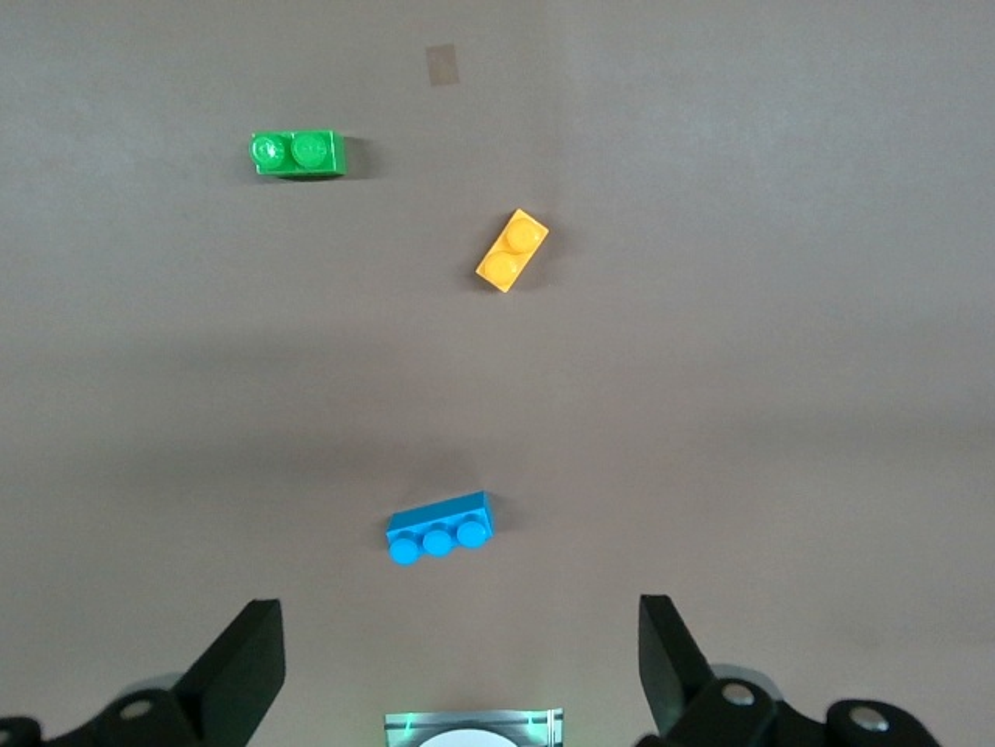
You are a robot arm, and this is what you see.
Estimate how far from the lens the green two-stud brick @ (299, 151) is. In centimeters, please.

45.8 centimeters

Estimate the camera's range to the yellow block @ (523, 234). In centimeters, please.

47.8 centimeters

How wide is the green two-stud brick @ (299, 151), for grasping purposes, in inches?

1.3 inches

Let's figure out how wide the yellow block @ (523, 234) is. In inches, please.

1.2 inches

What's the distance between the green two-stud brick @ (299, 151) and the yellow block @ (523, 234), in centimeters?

18.3 centimeters

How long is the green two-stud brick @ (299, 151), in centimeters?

7.0 centimeters

